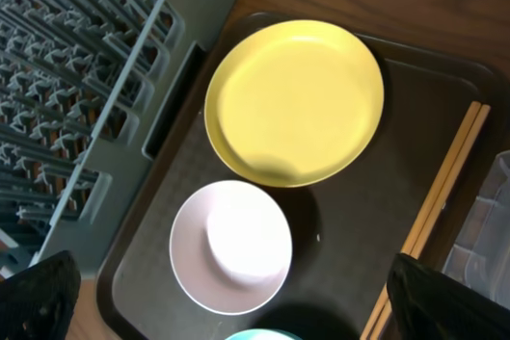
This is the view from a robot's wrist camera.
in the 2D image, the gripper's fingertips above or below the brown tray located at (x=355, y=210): below
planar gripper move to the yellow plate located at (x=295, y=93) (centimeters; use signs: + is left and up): (-7.0, 0.0)
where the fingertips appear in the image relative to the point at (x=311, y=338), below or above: above
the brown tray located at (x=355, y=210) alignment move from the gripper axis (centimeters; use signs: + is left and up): (-11.8, -9.1)
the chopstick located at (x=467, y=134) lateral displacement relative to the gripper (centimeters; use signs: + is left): -21.0
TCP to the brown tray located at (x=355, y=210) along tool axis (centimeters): 18.2
